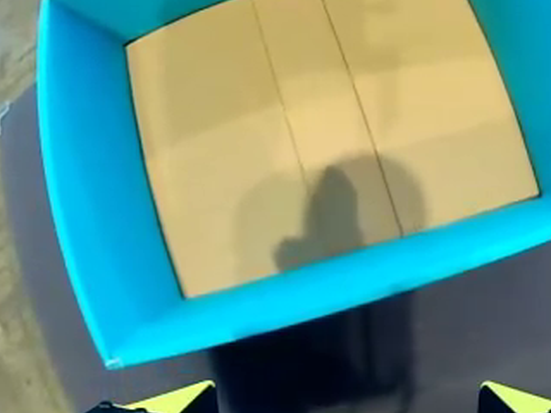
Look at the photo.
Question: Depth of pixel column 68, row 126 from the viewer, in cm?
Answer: Roughly 23.7 cm

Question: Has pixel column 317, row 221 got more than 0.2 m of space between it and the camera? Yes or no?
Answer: Yes

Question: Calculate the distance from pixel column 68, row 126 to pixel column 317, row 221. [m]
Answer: Roughly 0.222 m

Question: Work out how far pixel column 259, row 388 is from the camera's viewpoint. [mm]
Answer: Roughly 328 mm

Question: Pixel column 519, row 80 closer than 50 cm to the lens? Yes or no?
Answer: Yes

